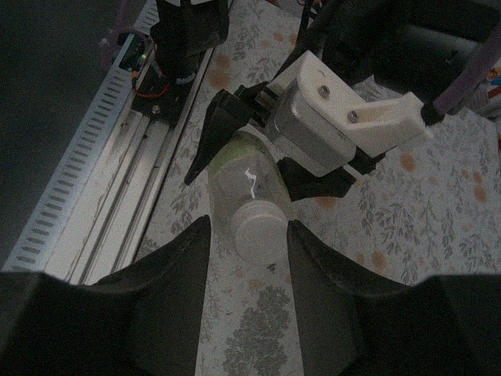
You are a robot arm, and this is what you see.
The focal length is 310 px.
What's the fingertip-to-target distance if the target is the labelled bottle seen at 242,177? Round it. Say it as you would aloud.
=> Four centimetres
